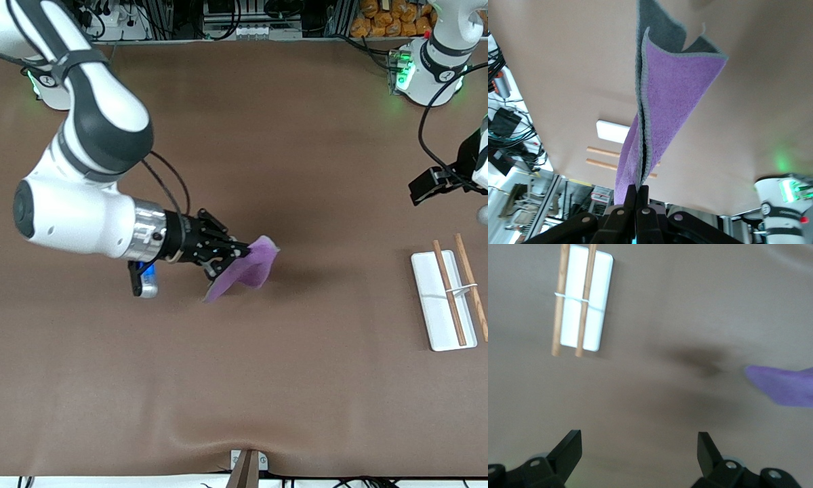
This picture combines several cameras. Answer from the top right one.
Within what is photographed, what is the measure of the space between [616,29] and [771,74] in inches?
13.50

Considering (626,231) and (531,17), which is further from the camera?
(531,17)

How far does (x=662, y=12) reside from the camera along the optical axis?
22.4cm

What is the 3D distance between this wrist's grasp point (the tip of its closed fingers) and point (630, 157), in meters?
0.032

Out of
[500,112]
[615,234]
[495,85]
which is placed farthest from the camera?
[500,112]

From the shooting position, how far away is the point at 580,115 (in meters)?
0.673

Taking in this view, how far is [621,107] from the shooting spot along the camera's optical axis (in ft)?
1.975

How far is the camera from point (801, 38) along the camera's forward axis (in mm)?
352

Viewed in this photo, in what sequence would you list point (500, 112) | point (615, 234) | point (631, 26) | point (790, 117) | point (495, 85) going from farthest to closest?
point (500, 112) > point (495, 85) > point (790, 117) > point (631, 26) > point (615, 234)

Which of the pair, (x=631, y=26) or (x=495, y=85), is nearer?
(x=631, y=26)

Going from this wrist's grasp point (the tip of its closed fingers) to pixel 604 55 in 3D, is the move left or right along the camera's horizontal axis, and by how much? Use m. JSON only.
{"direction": "left", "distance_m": 0.100}

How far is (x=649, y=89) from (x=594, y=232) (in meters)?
0.114

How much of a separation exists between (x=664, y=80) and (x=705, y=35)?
253mm

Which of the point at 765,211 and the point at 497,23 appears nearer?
the point at 497,23

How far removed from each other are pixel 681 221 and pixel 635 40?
15.27 inches

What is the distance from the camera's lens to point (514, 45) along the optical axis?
481 millimetres

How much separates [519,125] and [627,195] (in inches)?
33.14

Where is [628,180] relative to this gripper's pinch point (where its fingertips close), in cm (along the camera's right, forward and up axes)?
(-0.9, 0.3, 1.1)

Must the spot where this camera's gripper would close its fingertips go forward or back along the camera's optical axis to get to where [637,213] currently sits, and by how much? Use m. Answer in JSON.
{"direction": "back", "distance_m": 0.049}

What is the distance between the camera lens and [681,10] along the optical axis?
35.1cm

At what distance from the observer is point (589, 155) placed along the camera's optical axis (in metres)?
0.925

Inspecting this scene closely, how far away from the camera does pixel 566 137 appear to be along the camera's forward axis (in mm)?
820

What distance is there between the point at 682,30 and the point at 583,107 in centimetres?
47.2

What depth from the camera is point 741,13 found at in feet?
1.108

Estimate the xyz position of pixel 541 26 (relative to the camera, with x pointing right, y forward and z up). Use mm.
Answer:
(-241, 426, 211)

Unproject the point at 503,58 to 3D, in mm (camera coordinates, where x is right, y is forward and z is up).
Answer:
(-400, 526, 174)

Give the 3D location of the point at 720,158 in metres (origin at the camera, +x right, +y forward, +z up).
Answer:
(0.260, 0.738, -0.134)
